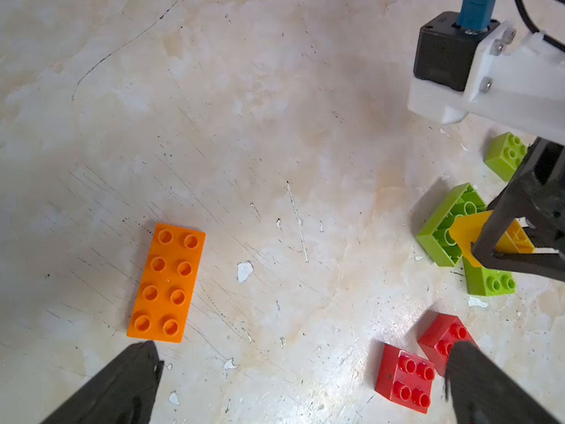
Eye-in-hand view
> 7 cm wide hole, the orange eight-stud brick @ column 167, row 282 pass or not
yes
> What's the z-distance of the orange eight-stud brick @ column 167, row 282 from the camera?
approx. 20.2 cm
